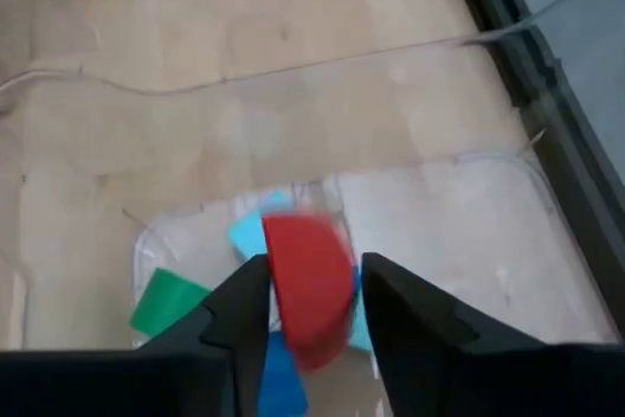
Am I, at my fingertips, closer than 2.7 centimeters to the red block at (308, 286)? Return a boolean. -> true
